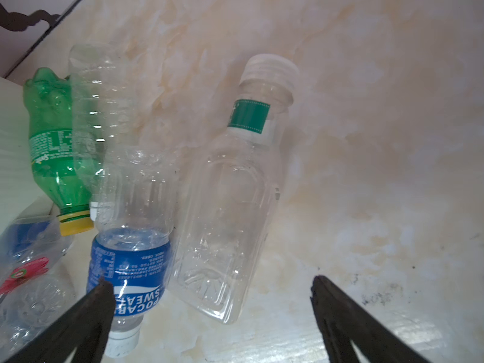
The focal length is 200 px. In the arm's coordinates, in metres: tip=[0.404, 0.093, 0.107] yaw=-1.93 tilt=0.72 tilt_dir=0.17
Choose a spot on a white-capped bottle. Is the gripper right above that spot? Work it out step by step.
White-capped bottle: at (232, 242)
Going straight down, the gripper lands at: (235, 264)
Error right in the picture ≈ -0.002 m
Error up in the picture ≈ 0.013 m
Picture right, in the arm's axes = (cos(yaw), sin(yaw)) = (cos(-1.93), sin(-1.93)) = (-0.352, -0.936)
Picture up, in the arm's axes = (-sin(yaw), cos(yaw)) = (0.936, -0.352)
Move = error right × picture right + error up × picture up = -0.002 × (-0.352, -0.936) + 0.013 × (0.936, -0.352) = (0.013, -0.003) m
Goal = tip + move = (0.404, 0.093) + (0.013, -0.003) = (0.417, 0.090) m
Length of the move = √(0.013² + (-0.003)²) = 0.013 m
Lined up (within 0.02 m)? 0.013 < 0.02, so yes
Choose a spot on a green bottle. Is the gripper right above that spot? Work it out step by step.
Green bottle: at (46, 89)
Going straight down, the gripper lands at: (235, 264)
Error right in the picture ≈ -0.190 m
Error up in the picture ≈ 0.144 m
Picture right, in the arm's axes = (cos(yaw), sin(yaw)) = (cos(-1.93), sin(-1.93)) = (-0.352, -0.936)
Picture up, in the arm's axes = (-sin(yaw), cos(yaw)) = (0.936, -0.352)
Move = error right × picture right + error up × picture up = -0.190 × (-0.352, -0.936) + 0.144 × (0.936, -0.352) = (0.202, 0.127) m
Goal = tip + move = (0.404, 0.093) + (0.202, 0.127) = (0.606, 0.220) m
Length of the move = √(0.202² + 0.127²) = 0.239 m
Lined up (within 0.02 m)? 0.239 ≥ 0.02, so no
